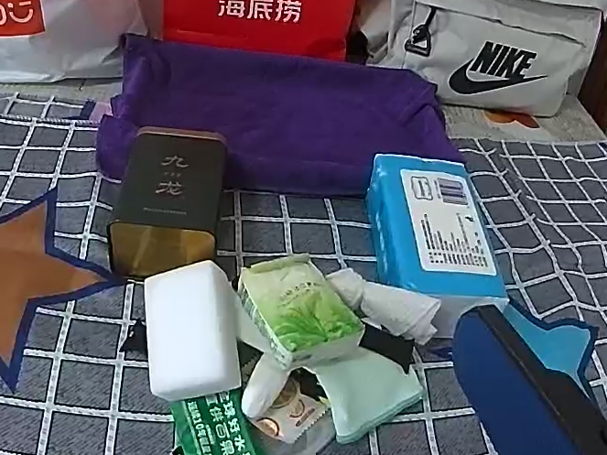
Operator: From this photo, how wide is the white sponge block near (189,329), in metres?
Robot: 0.056 m.
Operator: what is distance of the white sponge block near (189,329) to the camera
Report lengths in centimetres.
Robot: 32.8 cm.
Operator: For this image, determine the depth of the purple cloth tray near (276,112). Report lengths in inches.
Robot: 24.5 in.
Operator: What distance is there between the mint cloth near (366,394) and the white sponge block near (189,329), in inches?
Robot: 4.8 in.
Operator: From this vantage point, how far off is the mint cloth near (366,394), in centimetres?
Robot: 32.8 cm.
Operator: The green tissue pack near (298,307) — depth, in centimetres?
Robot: 32.1 cm.
